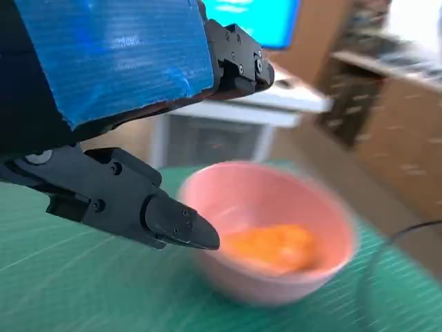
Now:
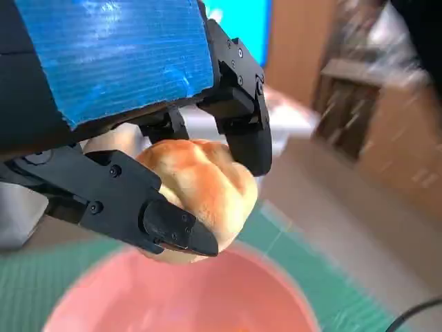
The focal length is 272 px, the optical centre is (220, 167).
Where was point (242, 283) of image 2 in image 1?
[295, 198]
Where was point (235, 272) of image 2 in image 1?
[290, 191]
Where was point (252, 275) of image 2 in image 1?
[303, 193]
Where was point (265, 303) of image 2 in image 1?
[312, 210]
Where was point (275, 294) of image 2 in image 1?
[320, 204]
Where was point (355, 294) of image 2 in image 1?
[361, 227]
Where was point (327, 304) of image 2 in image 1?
hidden
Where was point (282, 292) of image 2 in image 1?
[325, 202]
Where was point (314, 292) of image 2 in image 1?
hidden
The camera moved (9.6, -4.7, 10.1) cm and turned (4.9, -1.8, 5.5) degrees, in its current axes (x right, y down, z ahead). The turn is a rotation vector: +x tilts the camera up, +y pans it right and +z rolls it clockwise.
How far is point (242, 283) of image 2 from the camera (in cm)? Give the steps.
Match in image 1: (295, 198)
Lens distortion: small
Without the rotation = (295, 198) rotated by (-4.9, 1.8, -5.5) degrees = (309, 214)
Parallax in y = 214 - 283 = -69 px
Pixels from centre = 214 - 167 = 47 px
Depth = (focal length * move down - pixels from centre * move ahead) / parallax = (272 * (-4.7) - 47 * 10.1) / (-69) = (-1278.4 - 474.7) / (-69) = -1753.1 / (-69) = 25.4 cm
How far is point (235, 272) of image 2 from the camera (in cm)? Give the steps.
Match in image 1: (290, 191)
Lens distortion: small
Without the rotation = (290, 191) rotated by (-4.9, 1.8, -5.5) degrees = (303, 208)
Parallax in x = 303 - 235 = 68 px
Pixels from centre = 303 - 220 = 83 px
Depth = (focal length * move right - pixels from centre * move ahead) / parallax = (272 * 9.6 - 83 * 10.1) / 68 = (2611.2 - 838.3) / 68 = 1772.9 / 68 = 26.1 cm
